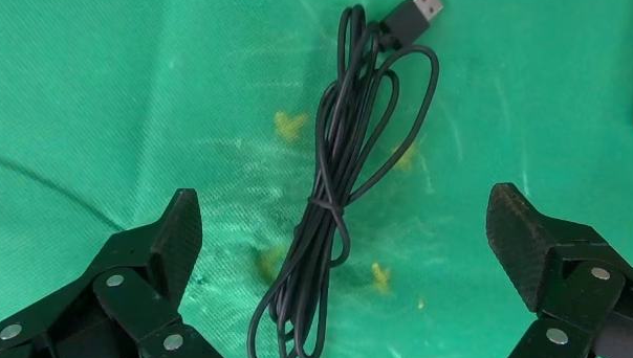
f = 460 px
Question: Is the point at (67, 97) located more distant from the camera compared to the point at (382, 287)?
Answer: no

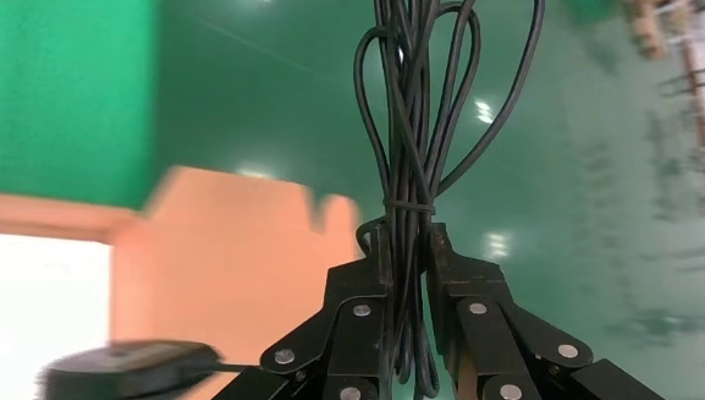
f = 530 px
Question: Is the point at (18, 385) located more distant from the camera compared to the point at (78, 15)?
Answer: no

